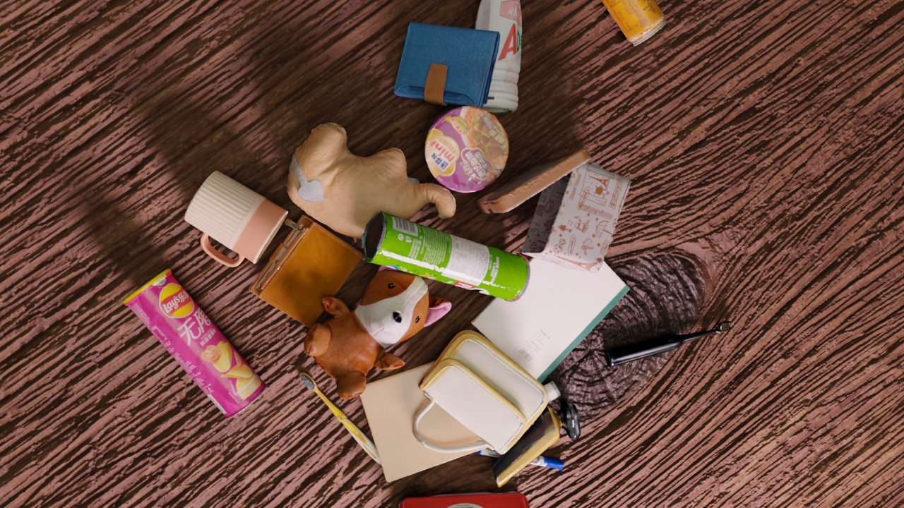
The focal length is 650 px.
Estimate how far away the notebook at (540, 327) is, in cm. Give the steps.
Opposite edges: (605, 262), (512, 358)
Physical size across the view ≈ 20.4 cm
Size in the image = sqrt((605 - 512)^2 + (358 - 262)^2) = 134 px
Distance = focal length * physical size / size in the image = 650 * 20.4 / 134 = 99.0 cm
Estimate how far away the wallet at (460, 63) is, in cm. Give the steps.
Opposite edges: (401, 56), (493, 72)
Physical size across the view ≈ 12.6 cm
Size in the image = sqrt((493 - 401)^2 + (72 - 56)^2) = 93 px
Distance = focal length * physical size / size in the image = 650 * 12.6 / 93 = 88.1 cm
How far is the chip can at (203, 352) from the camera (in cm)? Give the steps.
Opposite edges: (144, 283), (246, 406)
Physical size across the view ≈ 21.6 cm
Size in the image = sqrt((246 - 144)^2 + (406 - 283)^2) = 160 px
Distance = focal length * physical size / size in the image = 650 * 21.6 / 160 = 87.8 cm
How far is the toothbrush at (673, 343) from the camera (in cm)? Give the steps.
Opposite edges: (605, 359), (730, 324)
Physical size across the view ≈ 20.5 cm
Size in the image = sqrt((730 - 605)^2 + (359 - 324)^2) = 130 px
Distance = focal length * physical size / size in the image = 650 * 20.5 / 130 = 102.5 cm
